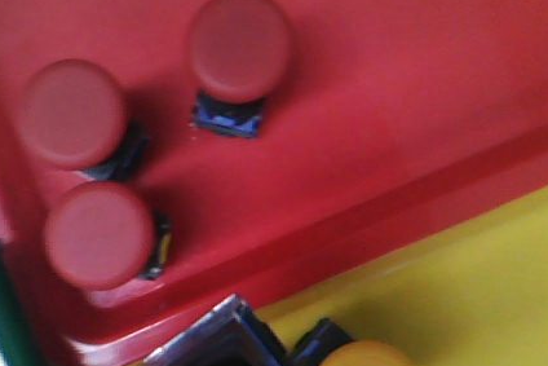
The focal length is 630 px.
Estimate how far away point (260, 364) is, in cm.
12.6
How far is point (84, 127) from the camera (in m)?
0.224
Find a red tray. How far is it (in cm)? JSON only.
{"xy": [440, 95], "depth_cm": 29.5}
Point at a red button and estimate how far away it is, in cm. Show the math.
Position in the image: (239, 35)
Edges: (189, 47), (291, 47)
Size in the image = 291 - 189 = 102 px
Real size ≈ 3.6 cm
Distance from the camera = focal length * real size / size in the image = 630 * 3.6 / 102 = 22.2 cm
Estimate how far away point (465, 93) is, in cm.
29.5
